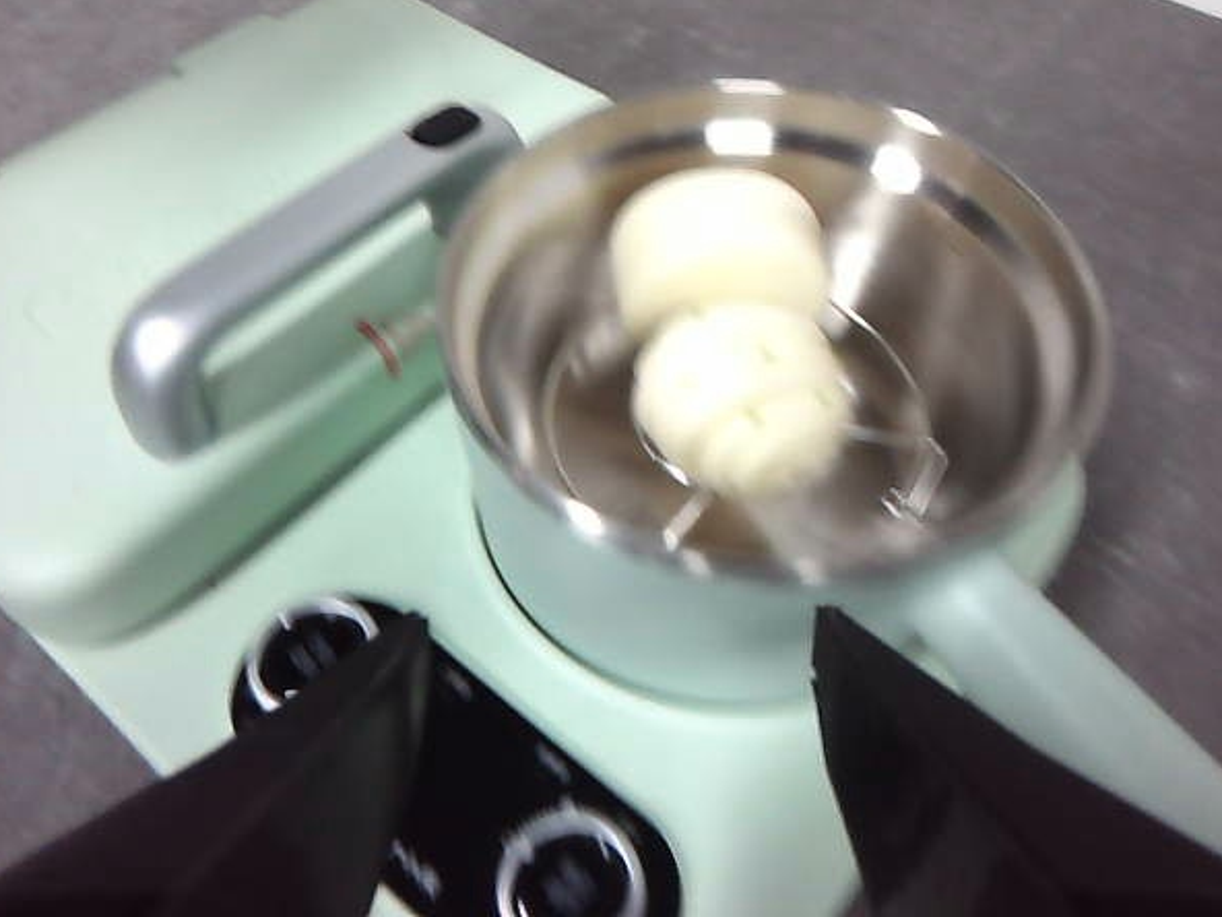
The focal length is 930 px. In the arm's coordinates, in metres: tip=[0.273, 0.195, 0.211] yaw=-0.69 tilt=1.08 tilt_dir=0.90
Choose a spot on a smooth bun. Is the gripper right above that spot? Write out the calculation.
Smooth bun: pixel (719, 240)
Spot straight below the gripper: (635, 874)
Gap right in the picture ≈ 0.024 m
Gap up in the picture ≈ 0.142 m
Picture right, in the arm's axes = (cos(yaw), sin(yaw)) = (cos(-0.69), sin(-0.69)) = (0.771, -0.637)
Picture up, in the arm's axes = (-sin(yaw), cos(yaw)) = (0.637, 0.771)
Move = gap right × picture right + gap up × picture up = 0.024 × (0.771, -0.637) + 0.142 × (0.637, 0.771) = (0.109, 0.094) m
New position = tip + move = (0.273, 0.195) + (0.109, 0.094) = (0.382, 0.289) m
Distance to move = √(0.109² + 0.094²) = 0.144 m
Lined up (within 0.02 m)? 0.144 ≥ 0.02, so no
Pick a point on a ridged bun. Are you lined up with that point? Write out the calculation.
Ridged bun: pixel (746, 393)
Spot straight below the gripper: (635, 874)
Gap right in the picture ≈ 0.028 m
Gap up in the picture ≈ 0.092 m
Picture right, in the arm's axes = (cos(yaw), sin(yaw)) = (cos(-0.69), sin(-0.69)) = (0.771, -0.637)
Picture up, in the arm's axes = (-sin(yaw), cos(yaw)) = (0.637, 0.771)
Move = gap right × picture right + gap up × picture up = 0.028 × (0.771, -0.637) + 0.092 × (0.637, 0.771) = (0.080, 0.053) m
New position = tip + move = (0.273, 0.195) + (0.080, 0.053) = (0.353, 0.248) m
Distance to move = √(0.080² + 0.053²) = 0.096 m
Lined up (within 0.02 m)? 0.096 ≥ 0.02, so no
